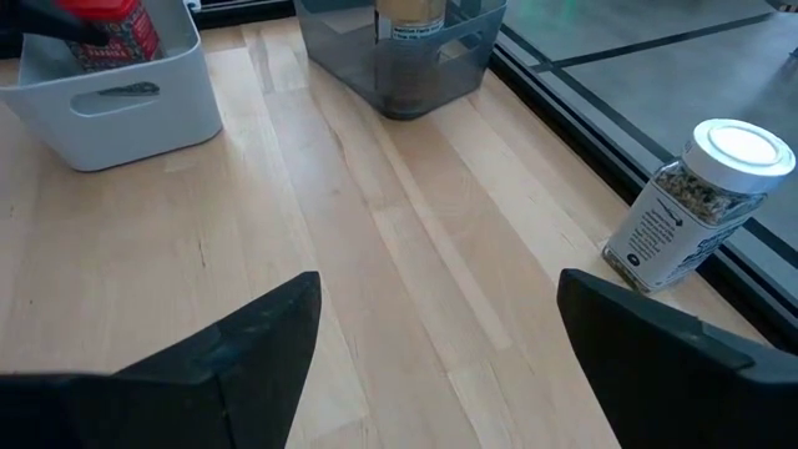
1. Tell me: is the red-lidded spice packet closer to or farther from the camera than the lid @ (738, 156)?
farther
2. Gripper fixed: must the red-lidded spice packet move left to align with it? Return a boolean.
false
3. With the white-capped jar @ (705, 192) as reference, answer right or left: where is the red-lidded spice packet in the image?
left
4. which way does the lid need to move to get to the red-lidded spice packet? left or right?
left
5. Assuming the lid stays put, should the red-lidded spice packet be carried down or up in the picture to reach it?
down
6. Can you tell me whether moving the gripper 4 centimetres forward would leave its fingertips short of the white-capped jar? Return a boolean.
true
